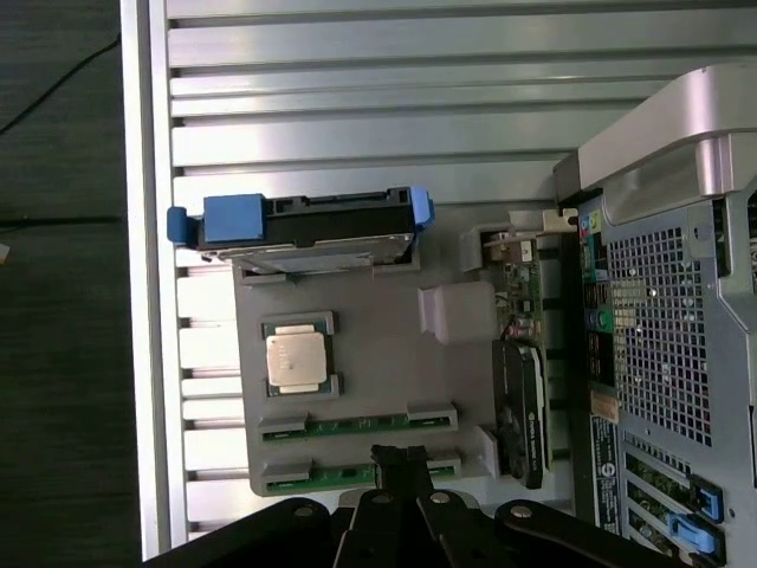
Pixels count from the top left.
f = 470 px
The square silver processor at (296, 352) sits 34.3 centimeters from the camera.
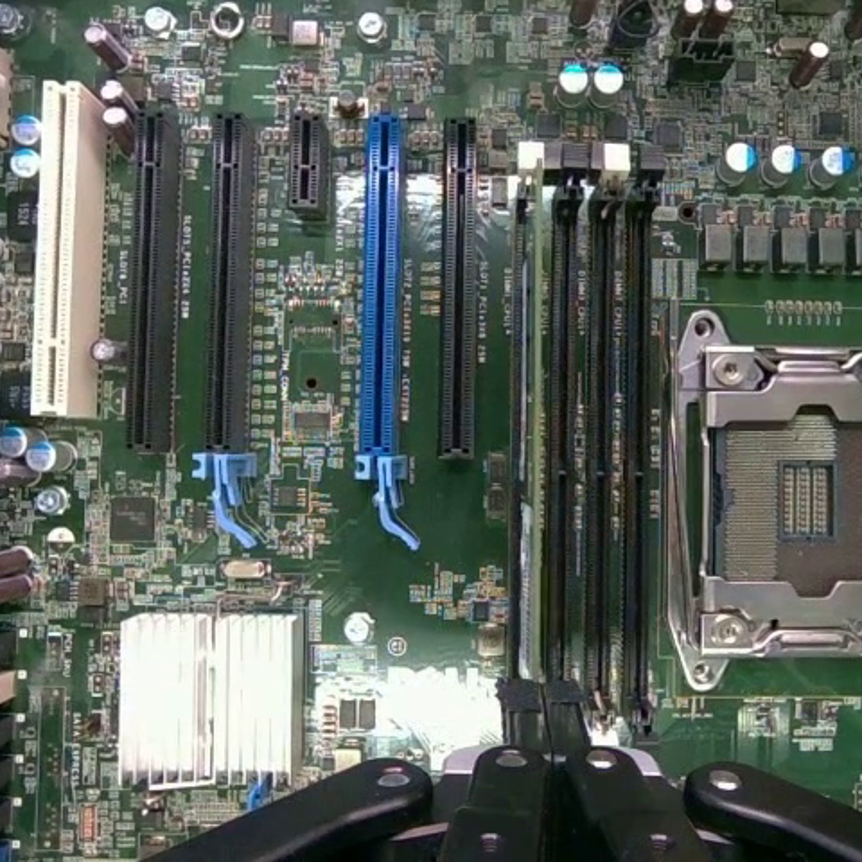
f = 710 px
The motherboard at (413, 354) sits 19.6 centimeters from the camera.
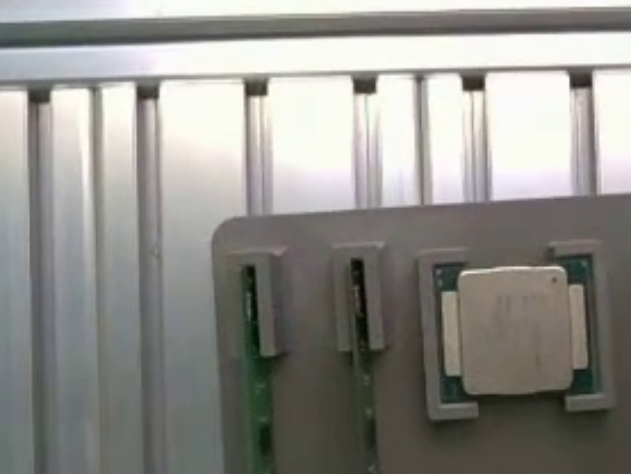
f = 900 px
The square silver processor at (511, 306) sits 30.6 centimeters from the camera.
